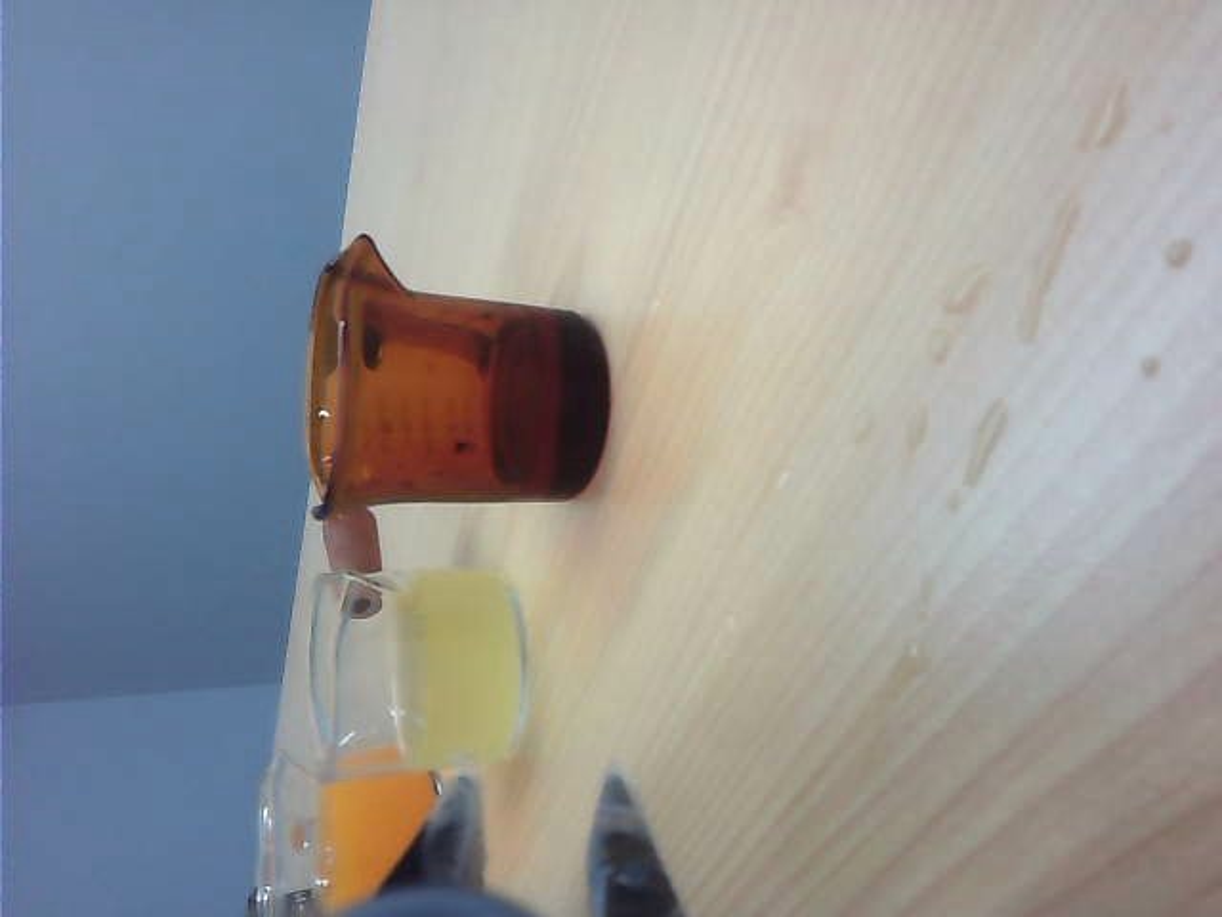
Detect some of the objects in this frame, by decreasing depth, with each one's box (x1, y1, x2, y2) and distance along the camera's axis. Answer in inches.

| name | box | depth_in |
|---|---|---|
| reddish brown object | [323, 508, 382, 573] | 11.9 |
| glass with yellow liquid | [309, 569, 527, 779] | 9.5 |
| reddish brown object | [307, 235, 609, 518] | 7.3 |

